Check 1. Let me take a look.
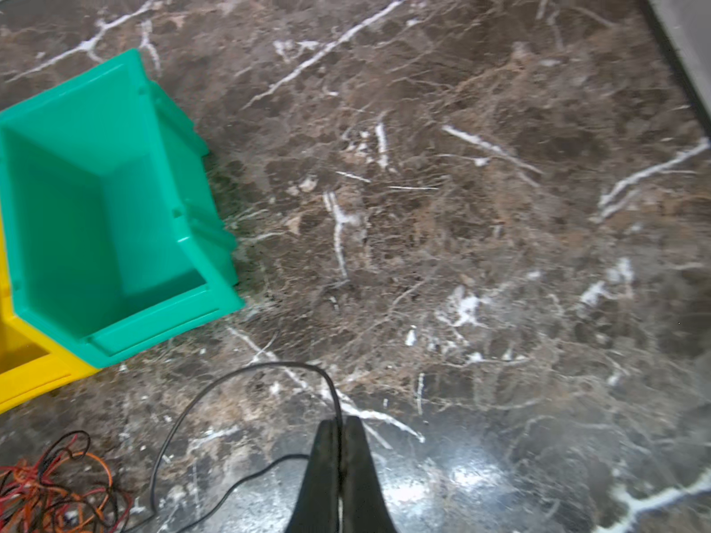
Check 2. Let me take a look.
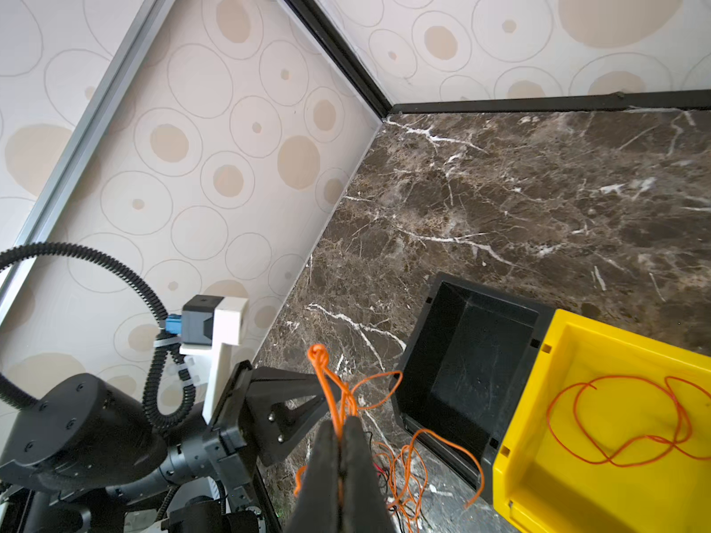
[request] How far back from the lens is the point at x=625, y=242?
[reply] 32.2 cm
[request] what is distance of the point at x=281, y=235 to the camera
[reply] 68.3 cm
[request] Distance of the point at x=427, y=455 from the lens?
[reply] 36.9 cm
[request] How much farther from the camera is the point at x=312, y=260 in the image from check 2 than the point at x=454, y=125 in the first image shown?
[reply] 40.4 cm
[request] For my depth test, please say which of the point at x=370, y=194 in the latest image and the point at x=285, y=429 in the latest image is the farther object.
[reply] the point at x=370, y=194 in the latest image
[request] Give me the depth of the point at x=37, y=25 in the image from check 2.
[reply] 36.8 cm
